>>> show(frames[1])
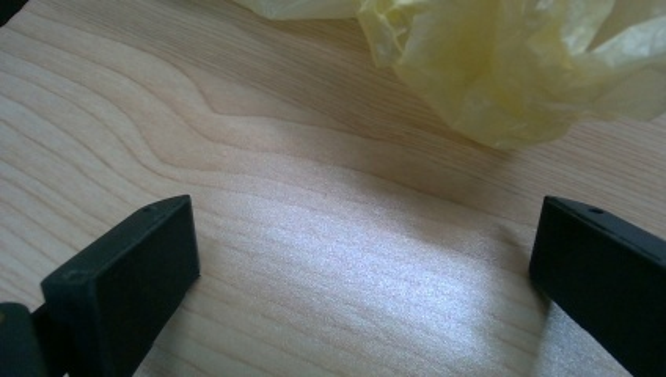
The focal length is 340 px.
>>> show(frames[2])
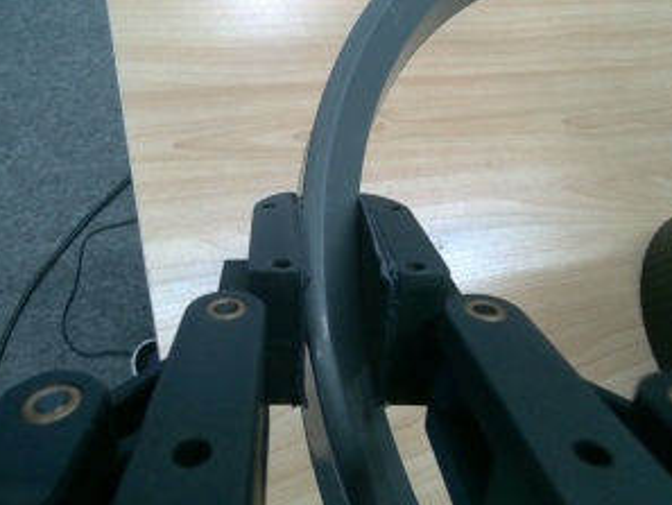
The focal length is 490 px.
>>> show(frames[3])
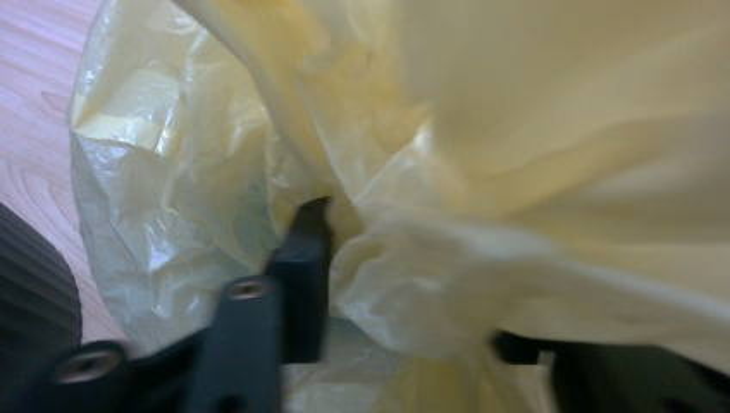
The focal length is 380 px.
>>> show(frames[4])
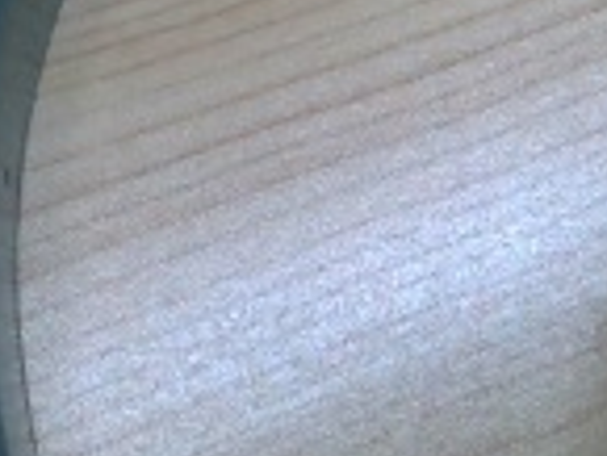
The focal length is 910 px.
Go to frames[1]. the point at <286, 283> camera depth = 97 mm
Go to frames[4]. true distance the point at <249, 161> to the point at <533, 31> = 41 mm
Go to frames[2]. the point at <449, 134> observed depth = 355 mm
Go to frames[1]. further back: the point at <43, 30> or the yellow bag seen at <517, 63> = The point at <43, 30>
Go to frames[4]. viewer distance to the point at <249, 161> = 106 mm
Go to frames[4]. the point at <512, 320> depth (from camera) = 102 mm
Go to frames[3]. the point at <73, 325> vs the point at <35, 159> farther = The point at <35, 159>
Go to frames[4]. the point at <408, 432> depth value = 96 mm
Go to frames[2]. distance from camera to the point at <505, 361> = 67 mm
